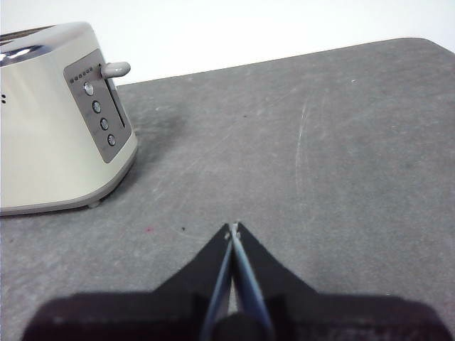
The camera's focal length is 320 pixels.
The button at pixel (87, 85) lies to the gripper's left.
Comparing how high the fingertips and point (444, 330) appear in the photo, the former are higher.
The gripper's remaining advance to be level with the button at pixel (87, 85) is 24 cm.
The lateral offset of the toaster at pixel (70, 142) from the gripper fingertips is 16 cm left.
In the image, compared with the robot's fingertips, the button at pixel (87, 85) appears higher.
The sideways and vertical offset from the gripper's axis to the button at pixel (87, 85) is 15 cm left and 3 cm up.
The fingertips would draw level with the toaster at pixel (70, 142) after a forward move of 21 cm.
